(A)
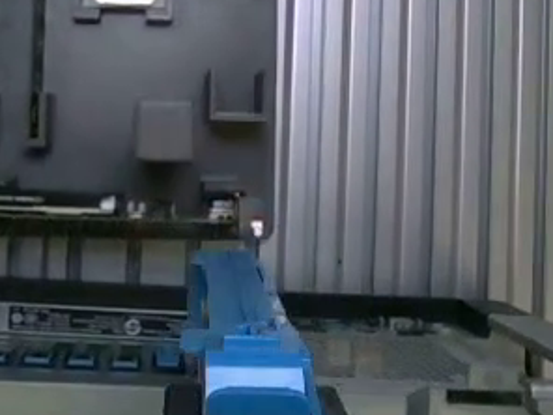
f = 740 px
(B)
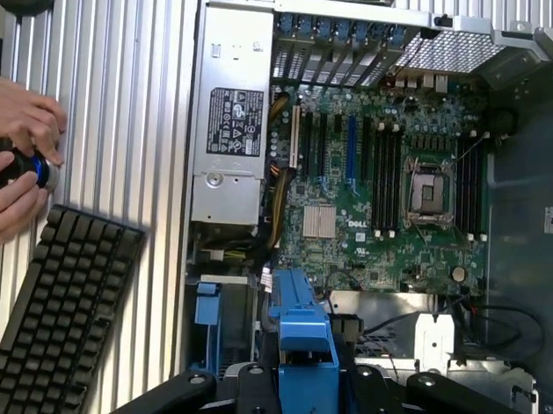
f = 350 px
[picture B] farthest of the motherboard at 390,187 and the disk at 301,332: the motherboard
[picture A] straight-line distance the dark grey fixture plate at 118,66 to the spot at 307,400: 0.386 m
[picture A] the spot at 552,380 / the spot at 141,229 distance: 0.251 m
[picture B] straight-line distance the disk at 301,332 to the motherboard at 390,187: 0.414 m
